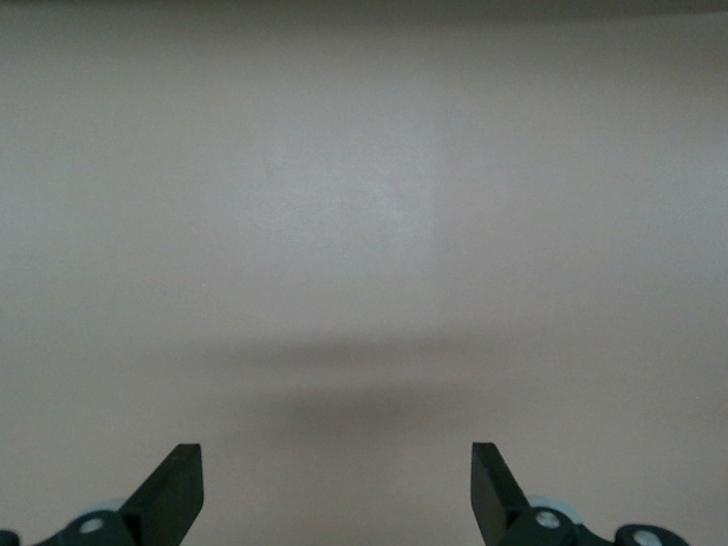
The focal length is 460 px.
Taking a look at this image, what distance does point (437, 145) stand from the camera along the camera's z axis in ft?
1.745

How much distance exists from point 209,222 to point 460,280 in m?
0.299

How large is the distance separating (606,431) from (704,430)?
12.2cm

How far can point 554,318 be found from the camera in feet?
1.777

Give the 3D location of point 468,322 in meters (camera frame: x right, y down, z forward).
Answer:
(0.123, 0.058, 0.540)

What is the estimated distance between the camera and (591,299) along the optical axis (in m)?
0.542

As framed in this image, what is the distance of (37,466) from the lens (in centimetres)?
53.4

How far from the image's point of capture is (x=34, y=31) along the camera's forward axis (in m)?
0.518

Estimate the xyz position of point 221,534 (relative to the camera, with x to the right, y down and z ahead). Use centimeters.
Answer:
(-17.1, 31.4, 54.1)

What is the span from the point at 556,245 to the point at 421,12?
31.2 cm

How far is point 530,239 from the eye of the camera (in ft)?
1.765

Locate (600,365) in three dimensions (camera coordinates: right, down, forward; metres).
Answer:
(0.285, 0.112, 0.545)

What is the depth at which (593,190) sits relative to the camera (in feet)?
1.764

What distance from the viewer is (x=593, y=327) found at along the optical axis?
1.782 feet

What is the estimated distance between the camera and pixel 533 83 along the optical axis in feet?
1.744

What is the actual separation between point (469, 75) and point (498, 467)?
49.9cm

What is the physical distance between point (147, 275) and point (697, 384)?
671 millimetres

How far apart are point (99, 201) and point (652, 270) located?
25.77 inches
